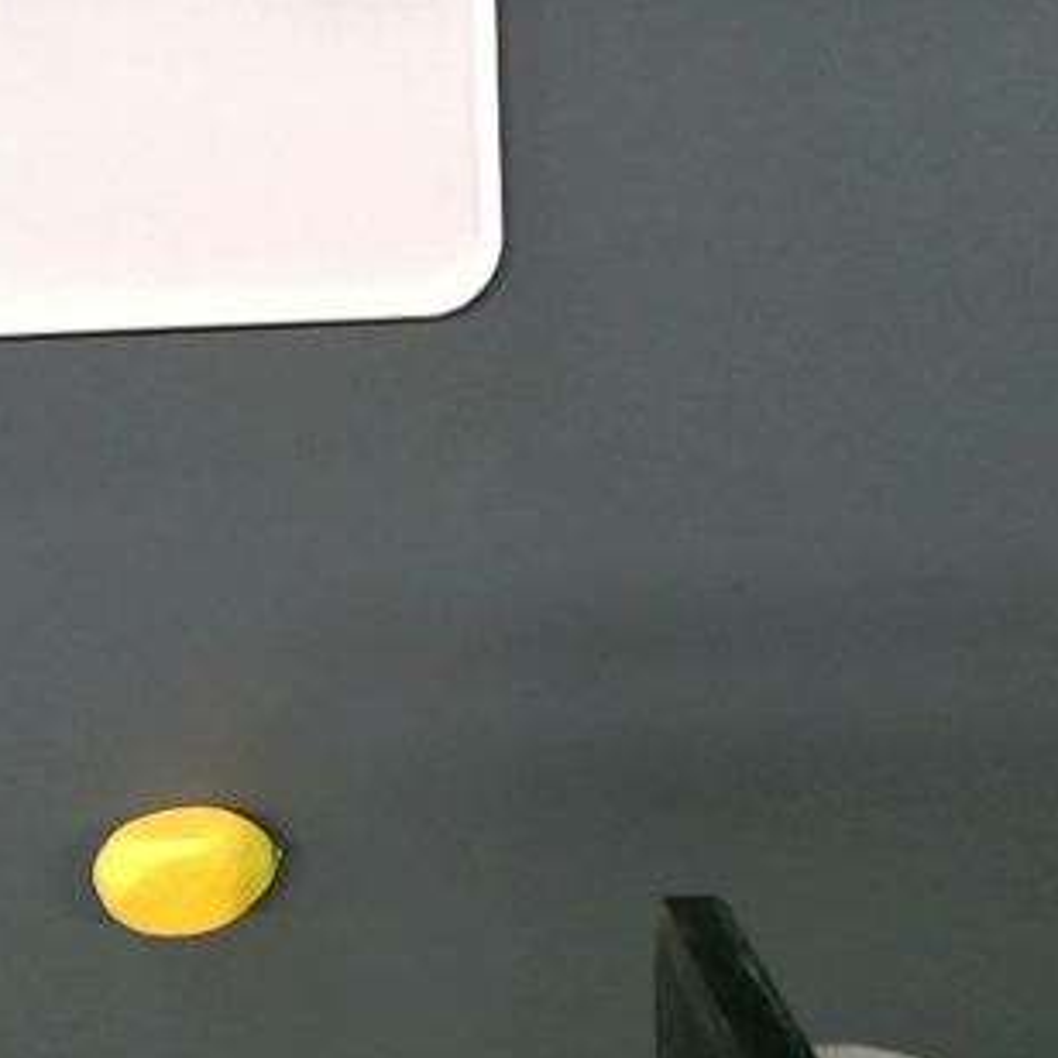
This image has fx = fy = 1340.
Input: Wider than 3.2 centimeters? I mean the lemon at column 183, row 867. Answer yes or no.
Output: Yes.
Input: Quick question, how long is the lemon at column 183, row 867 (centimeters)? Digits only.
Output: 8.6
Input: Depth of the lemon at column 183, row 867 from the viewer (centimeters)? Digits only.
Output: 60.7
